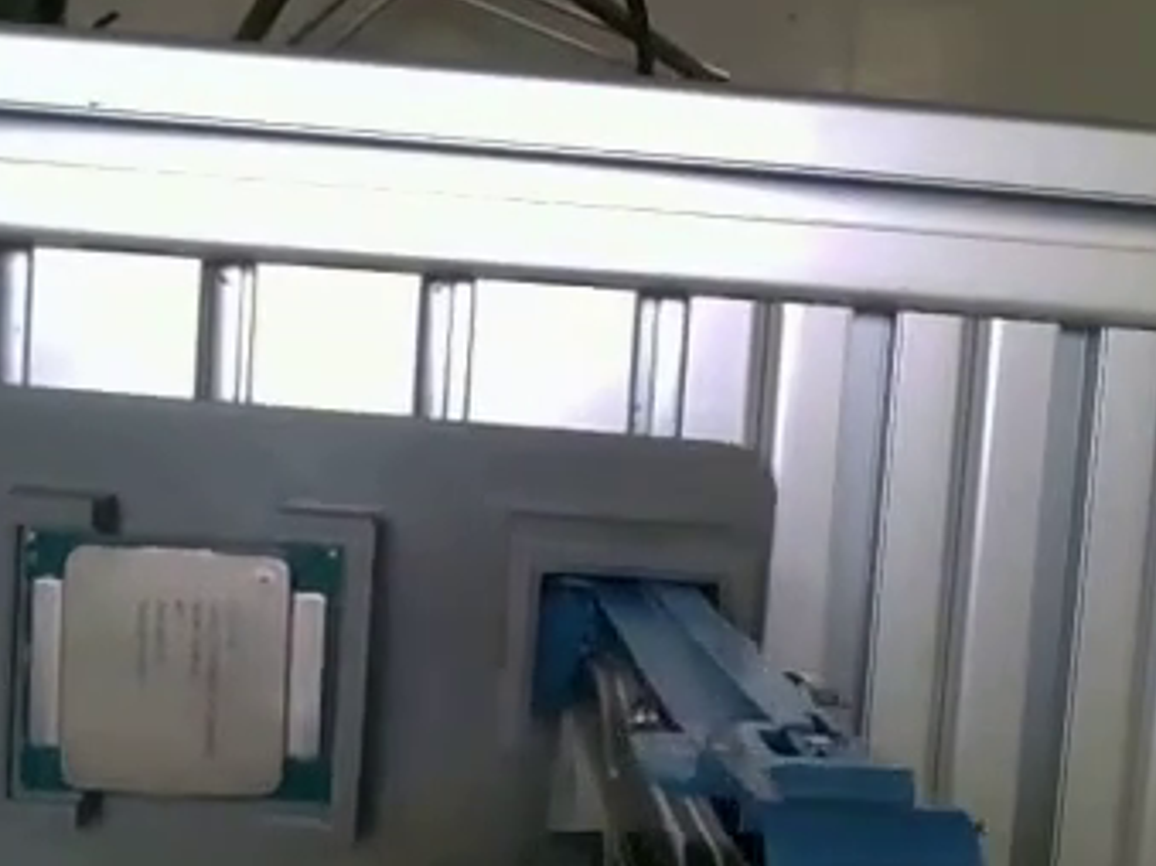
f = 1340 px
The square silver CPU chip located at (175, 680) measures 3.8 centimeters across.
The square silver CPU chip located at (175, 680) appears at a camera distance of 22.5 centimeters.
